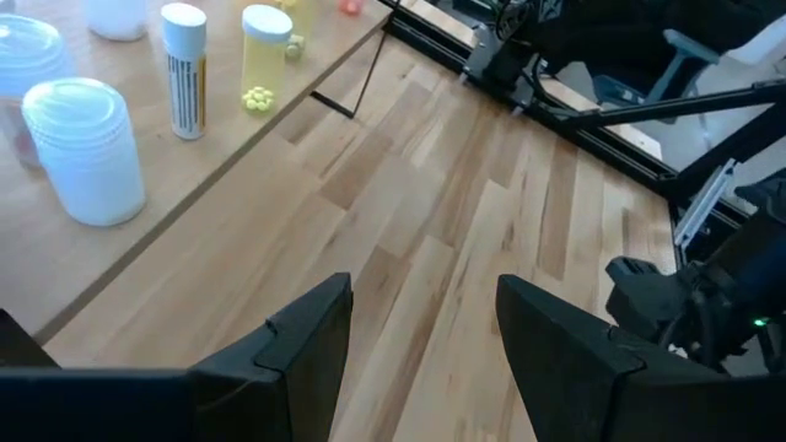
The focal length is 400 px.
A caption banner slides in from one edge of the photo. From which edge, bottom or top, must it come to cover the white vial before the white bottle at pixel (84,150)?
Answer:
Top
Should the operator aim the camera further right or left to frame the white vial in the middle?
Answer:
Left
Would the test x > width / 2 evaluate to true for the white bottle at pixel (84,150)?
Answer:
No
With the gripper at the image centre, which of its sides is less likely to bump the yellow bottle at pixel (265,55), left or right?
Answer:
Right
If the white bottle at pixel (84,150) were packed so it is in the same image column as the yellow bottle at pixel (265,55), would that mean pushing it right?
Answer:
Yes
